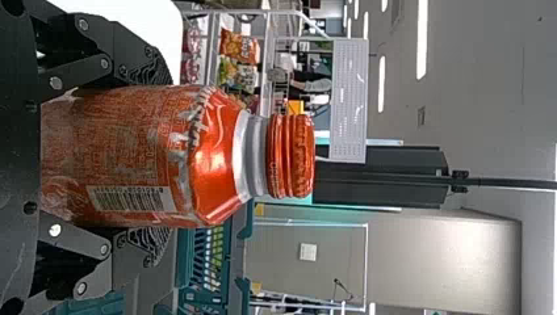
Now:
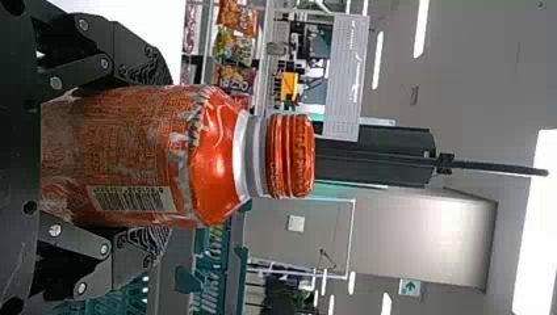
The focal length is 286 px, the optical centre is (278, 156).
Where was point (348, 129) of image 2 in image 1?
[355, 150]
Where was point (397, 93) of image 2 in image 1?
[403, 115]
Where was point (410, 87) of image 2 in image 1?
[416, 108]
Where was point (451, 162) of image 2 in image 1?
[465, 179]
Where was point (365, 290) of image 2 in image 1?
out of view
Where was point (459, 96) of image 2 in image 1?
[466, 113]
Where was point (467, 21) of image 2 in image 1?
[466, 40]
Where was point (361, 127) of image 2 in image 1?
[369, 149]
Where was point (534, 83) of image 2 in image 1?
[543, 95]
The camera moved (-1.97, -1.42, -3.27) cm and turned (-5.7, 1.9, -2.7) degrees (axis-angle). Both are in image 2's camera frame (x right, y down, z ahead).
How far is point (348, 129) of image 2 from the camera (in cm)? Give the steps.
Same point in image 1: (355, 150)
Lens distortion: small
Without the rotation = (355, 150) rotated by (5.7, -1.9, 2.7) degrees = (346, 125)
Parallax in y = 125 - 129 = -4 px, too small to triangulate
Depth by eye ≈ 157.0 cm
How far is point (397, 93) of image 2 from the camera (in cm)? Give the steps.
Same point in image 1: (403, 115)
Lens distortion: small
Without the rotation = (403, 115) rotated by (5.7, -1.9, 2.7) degrees = (396, 92)
Parallax in x = 396 - 397 = -1 px, too small to triangulate
Depth by eye ≈ 472.8 cm
